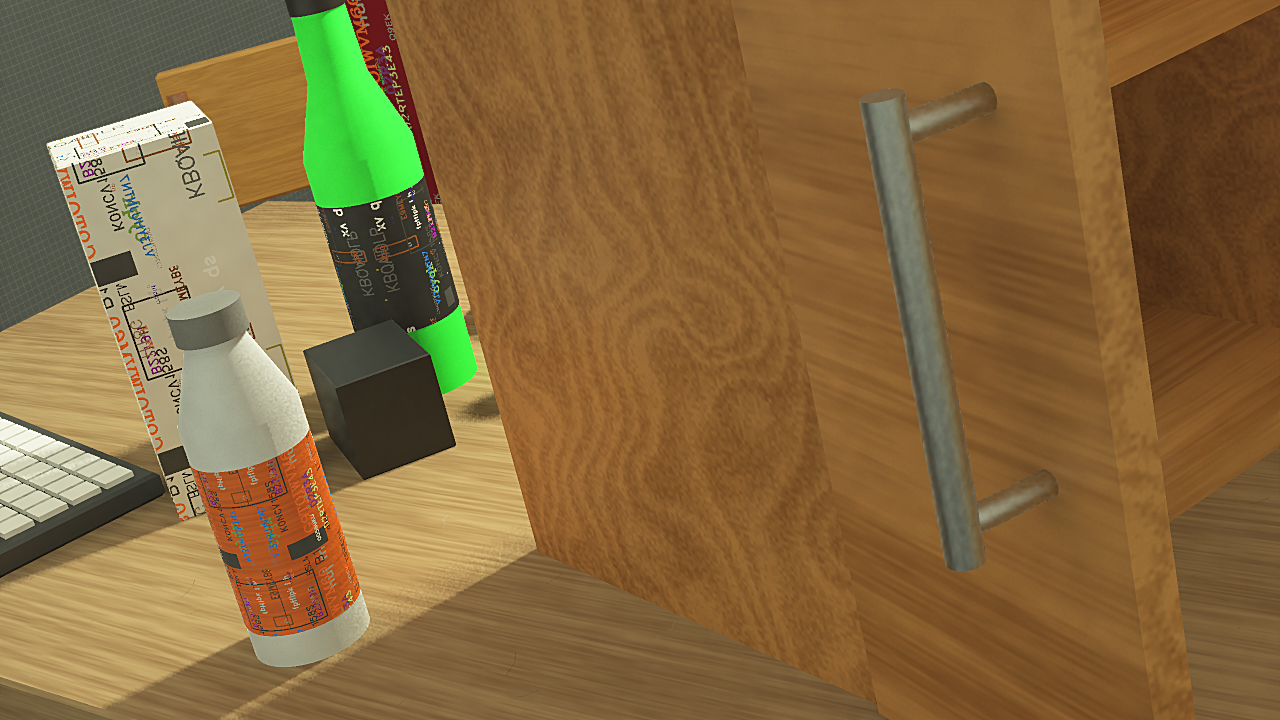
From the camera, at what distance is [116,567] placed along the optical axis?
0.906 m

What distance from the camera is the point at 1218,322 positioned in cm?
84.4

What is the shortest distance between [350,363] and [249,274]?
68 mm

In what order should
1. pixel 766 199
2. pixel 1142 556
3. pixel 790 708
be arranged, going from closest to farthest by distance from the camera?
pixel 1142 556 < pixel 766 199 < pixel 790 708

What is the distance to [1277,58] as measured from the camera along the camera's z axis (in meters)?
0.769

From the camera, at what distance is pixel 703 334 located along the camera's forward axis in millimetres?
646

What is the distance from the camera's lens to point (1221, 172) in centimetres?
81.5

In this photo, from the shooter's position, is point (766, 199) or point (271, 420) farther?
point (271, 420)

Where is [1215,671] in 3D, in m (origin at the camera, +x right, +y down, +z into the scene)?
(0.193, 0.104, 0.625)

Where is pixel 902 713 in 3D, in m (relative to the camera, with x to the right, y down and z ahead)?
(0.088, 0.118, 0.626)

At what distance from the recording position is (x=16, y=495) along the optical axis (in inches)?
38.50

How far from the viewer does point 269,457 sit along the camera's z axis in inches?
29.19

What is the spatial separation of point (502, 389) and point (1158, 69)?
0.320 metres

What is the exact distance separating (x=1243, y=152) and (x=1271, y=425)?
12.6 cm

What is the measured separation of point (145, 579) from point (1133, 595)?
544 mm

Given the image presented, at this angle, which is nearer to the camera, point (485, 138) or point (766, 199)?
point (766, 199)

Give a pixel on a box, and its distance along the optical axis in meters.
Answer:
(380,398), 0.928 meters

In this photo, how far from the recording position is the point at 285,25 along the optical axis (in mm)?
4830
